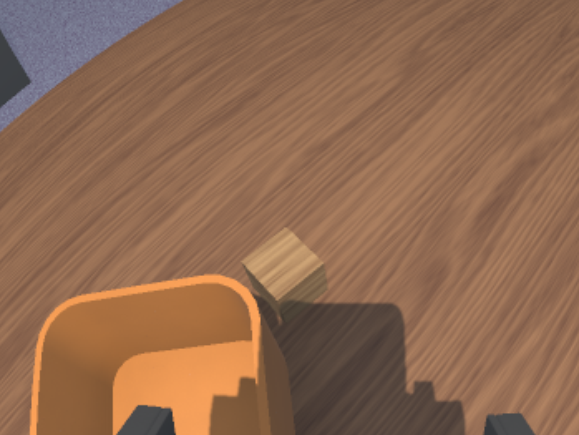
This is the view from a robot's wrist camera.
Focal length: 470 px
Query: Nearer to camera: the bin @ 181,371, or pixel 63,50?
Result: bin @ 181,371
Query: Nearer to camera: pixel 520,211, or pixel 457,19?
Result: pixel 520,211
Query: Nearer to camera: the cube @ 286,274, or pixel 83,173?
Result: cube @ 286,274
